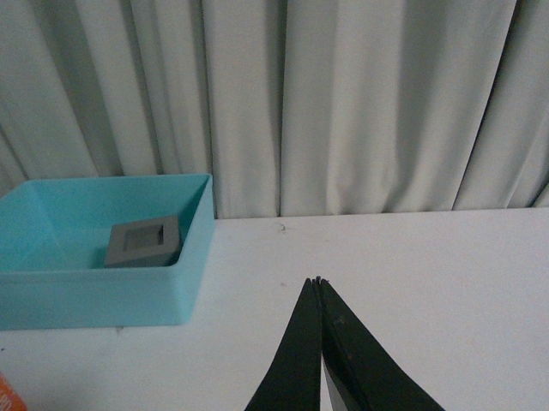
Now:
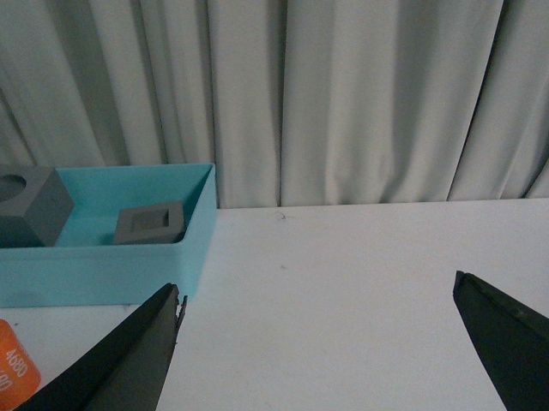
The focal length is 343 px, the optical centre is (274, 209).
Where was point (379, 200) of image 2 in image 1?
[382, 210]
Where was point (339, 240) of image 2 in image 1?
[341, 253]
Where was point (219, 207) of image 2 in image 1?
[216, 218]
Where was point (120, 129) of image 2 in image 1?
[112, 138]
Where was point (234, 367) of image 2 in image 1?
[233, 397]
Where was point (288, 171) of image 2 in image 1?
[288, 181]
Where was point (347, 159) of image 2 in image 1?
[350, 168]
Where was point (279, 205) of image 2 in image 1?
[278, 215]
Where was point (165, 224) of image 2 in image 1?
[160, 242]
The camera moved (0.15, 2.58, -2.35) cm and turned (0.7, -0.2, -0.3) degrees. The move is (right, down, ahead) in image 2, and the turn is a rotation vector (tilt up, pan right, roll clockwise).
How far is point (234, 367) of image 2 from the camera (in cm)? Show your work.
In image 1: (233, 397)
Lens distortion: small
Corrected for the turn = (233, 397) rotated by (-0.7, 0.2, 0.3) degrees = (233, 402)
Parallax in y = 402 - 367 = 35 px
Pixels from centre = 402 - 209 = 193 px
Depth = (focal length · move down - pixels from centre · move ahead) / parallax = (343 · 2.58 - 193 · (-2.35)) / 35 = (884.94 - (-453.55)) / 35 = 1338.49 / 35 = 38.2 cm
